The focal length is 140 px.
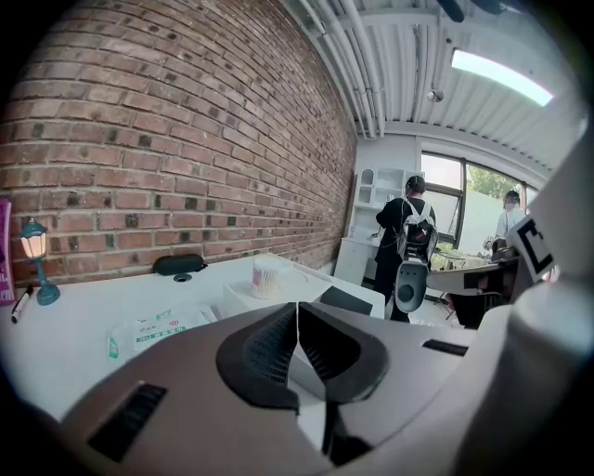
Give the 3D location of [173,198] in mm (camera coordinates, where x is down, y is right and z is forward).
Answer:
(-122, -394, 358)

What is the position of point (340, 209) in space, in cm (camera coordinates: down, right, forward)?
(-38.6, 63.9, 194.6)

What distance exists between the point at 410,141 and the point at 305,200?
2423 millimetres

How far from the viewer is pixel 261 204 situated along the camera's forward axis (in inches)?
27.37

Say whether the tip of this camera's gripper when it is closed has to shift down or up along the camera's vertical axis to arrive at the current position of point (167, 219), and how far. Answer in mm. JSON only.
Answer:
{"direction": "up", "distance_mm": 107}

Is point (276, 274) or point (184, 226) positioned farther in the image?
point (184, 226)

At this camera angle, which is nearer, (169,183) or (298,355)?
(298,355)

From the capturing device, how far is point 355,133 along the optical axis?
201.7cm

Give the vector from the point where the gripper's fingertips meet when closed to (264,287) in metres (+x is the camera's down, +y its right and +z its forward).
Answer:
(0.043, -0.066, 0.142)

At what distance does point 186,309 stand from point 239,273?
23.8 centimetres

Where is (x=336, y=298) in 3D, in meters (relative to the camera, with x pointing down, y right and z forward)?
(0.170, 0.110, 0.354)

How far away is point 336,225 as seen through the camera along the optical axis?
193.5cm

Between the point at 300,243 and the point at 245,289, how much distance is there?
2.914ft

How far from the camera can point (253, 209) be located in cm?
66.3

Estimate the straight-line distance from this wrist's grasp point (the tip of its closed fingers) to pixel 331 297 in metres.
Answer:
0.289

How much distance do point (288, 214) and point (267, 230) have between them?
20.3 cm

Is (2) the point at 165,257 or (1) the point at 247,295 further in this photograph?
(2) the point at 165,257

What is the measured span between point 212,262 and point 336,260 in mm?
2027

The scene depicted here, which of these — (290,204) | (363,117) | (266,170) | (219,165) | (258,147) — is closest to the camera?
(219,165)

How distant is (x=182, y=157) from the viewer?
0.345 meters

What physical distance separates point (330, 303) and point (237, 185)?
564 mm

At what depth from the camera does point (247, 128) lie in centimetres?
50.7

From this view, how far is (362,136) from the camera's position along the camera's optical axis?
213.0 cm

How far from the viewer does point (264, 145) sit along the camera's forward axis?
609 millimetres

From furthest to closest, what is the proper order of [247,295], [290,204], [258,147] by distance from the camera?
1. [290,204]
2. [258,147]
3. [247,295]

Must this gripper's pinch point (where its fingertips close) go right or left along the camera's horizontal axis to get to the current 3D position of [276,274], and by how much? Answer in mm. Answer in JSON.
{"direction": "left", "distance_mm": 45}

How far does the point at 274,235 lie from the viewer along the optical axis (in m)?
0.840
